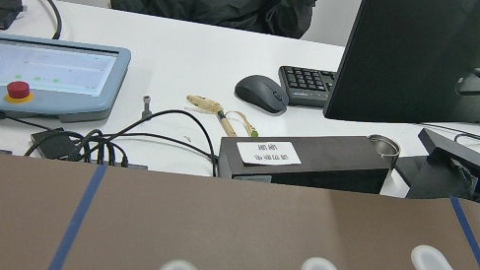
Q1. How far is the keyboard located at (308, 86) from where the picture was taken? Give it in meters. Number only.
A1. 0.910

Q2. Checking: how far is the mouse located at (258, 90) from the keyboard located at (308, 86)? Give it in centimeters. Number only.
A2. 12.0

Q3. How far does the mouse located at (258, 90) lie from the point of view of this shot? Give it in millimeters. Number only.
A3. 838

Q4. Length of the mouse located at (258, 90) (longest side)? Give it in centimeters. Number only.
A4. 9.8

